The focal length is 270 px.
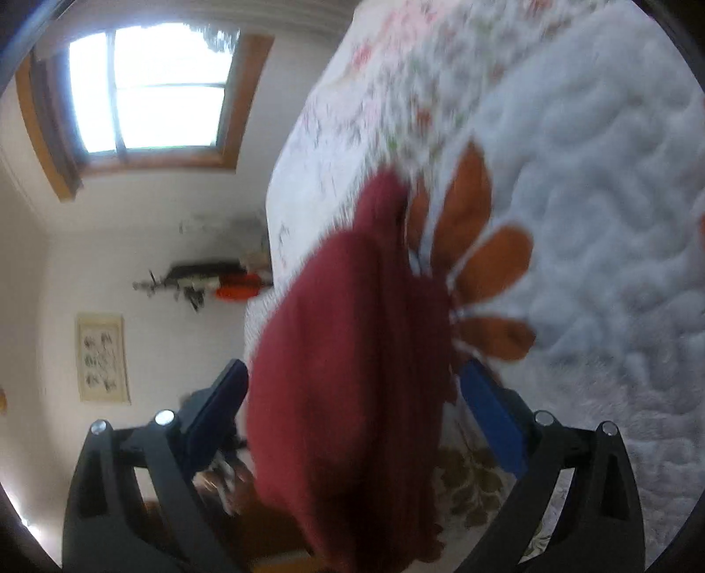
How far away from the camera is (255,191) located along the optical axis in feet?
7.82

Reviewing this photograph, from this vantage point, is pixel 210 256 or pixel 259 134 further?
pixel 210 256

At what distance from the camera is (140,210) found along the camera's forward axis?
6.818 ft

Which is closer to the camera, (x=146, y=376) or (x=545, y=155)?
(x=545, y=155)

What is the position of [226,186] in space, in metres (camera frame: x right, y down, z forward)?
(-1.211, -0.980, 2.225)

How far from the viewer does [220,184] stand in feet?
7.15

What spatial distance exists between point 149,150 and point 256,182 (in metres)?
1.11

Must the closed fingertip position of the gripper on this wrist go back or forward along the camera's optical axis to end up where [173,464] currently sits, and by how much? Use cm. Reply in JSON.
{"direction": "back", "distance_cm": 8.1}

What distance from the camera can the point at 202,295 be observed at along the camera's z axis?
2422mm

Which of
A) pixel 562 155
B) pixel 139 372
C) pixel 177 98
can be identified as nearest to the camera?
pixel 562 155

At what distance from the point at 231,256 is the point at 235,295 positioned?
529 millimetres

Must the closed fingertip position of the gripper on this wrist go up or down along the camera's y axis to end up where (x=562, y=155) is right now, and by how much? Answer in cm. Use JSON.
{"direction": "up", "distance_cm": 10.0}

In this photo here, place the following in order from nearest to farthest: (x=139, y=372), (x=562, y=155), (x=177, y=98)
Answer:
1. (x=562, y=155)
2. (x=177, y=98)
3. (x=139, y=372)

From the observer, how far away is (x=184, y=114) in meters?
1.48

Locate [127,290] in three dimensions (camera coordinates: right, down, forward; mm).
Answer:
(-2386, -3, 2110)

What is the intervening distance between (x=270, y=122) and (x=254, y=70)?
0.47 metres

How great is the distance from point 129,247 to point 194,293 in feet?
3.41

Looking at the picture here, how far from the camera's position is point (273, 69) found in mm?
1210

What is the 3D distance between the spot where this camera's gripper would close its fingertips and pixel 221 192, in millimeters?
2703

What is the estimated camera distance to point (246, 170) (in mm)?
2089

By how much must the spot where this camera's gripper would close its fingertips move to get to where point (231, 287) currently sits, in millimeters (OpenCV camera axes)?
(-1242, -66, 2404)

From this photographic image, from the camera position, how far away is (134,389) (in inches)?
75.98

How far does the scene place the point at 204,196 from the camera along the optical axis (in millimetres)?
2262

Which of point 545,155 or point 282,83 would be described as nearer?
point 545,155

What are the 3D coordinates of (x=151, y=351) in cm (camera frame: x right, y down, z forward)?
(-206.1, 61.3, 213.5)

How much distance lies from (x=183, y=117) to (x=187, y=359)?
7.390 feet

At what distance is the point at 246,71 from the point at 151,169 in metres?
1.25
